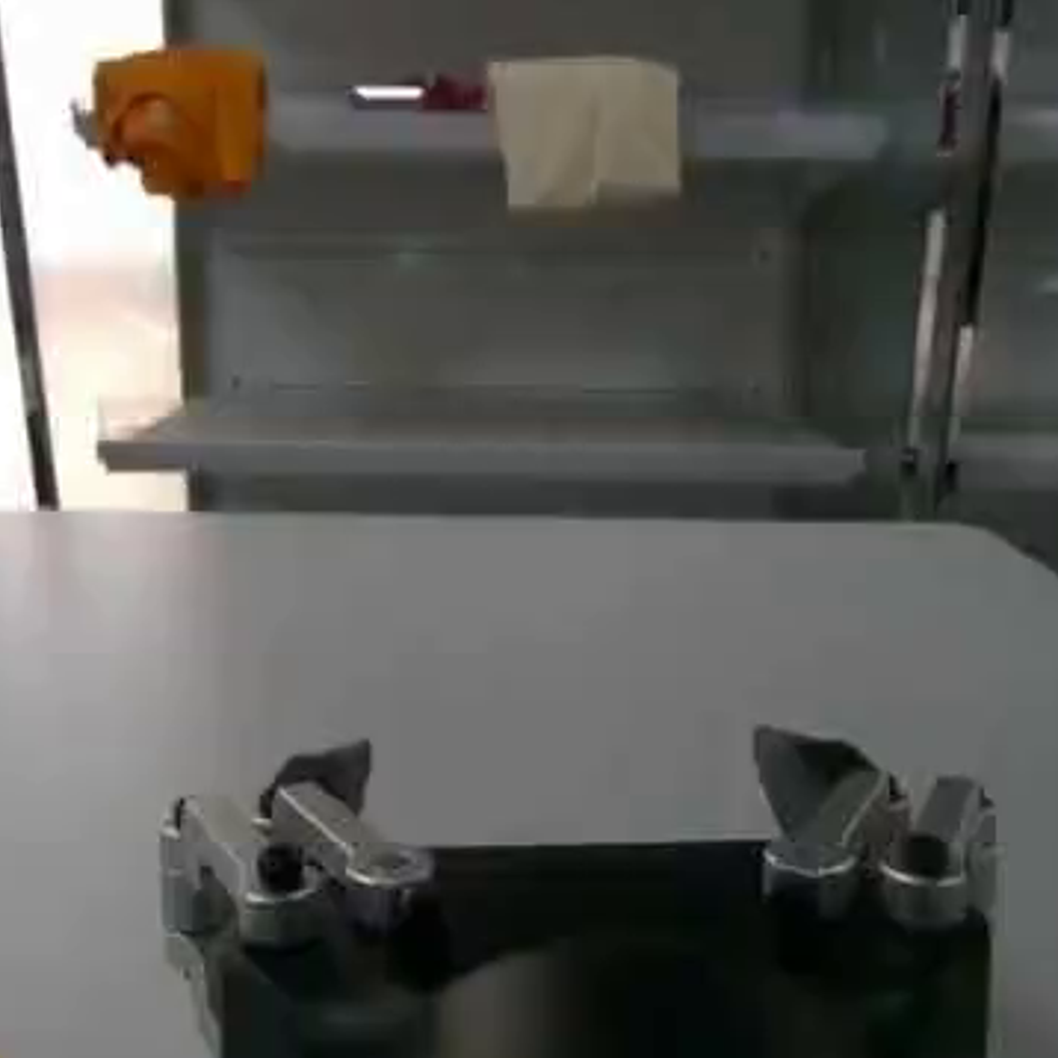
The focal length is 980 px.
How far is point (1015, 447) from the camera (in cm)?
117.2
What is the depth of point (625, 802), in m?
0.303
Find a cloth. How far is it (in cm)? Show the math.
Position in the image: (583, 110)
Endpoints: (499, 136), (679, 129)
Span in pixels = √((679 − 499)² + (136 − 129)²) = 180 px
True span ≈ 19.4 cm
Depth = focal length × true span ÷ span in pixels = 980 × 19.4 ÷ 180 = 105.6 cm
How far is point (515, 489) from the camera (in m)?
1.496
